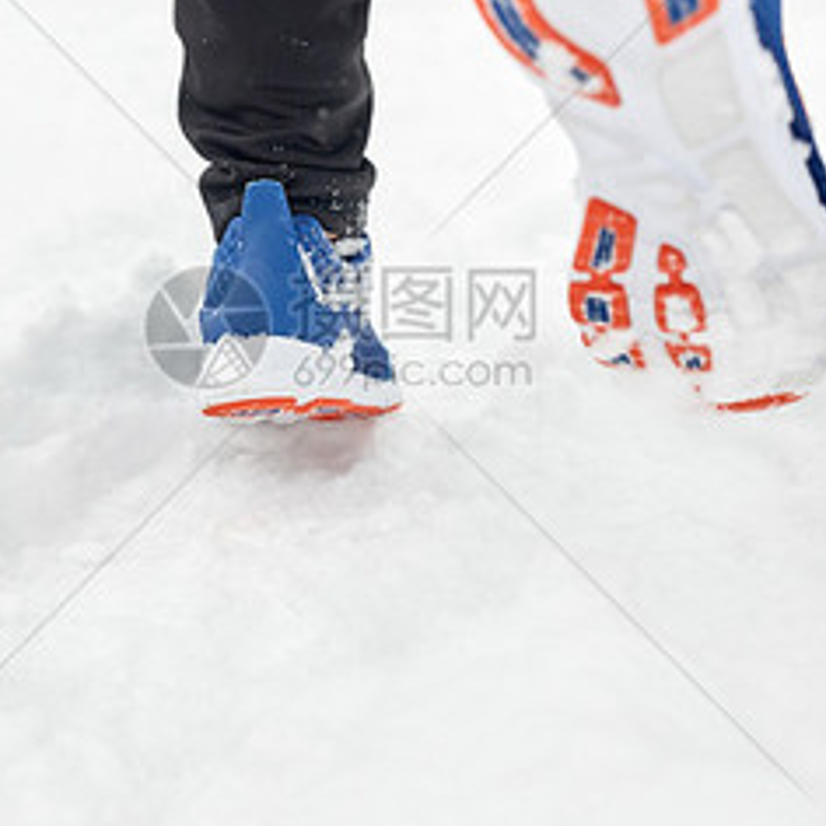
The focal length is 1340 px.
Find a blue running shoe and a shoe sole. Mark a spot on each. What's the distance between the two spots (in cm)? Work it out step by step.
Blue running shoe: pixel (292, 320), depth ≈ 65.4 cm
Shoe sole: pixel (652, 96), depth ≈ 52.6 cm
Gap in the image plane ≈ 17.0 cm
Depth gap = 65.4 - 52.6 = 12.8 cm
Distance = sqrt(gap in the image plane^2 + depth gap^2) = sqrt(17.0^2 + 12.8^2) = 21.3 cm
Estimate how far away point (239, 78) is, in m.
0.645
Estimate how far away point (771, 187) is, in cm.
54.0
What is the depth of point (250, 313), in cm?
66.4
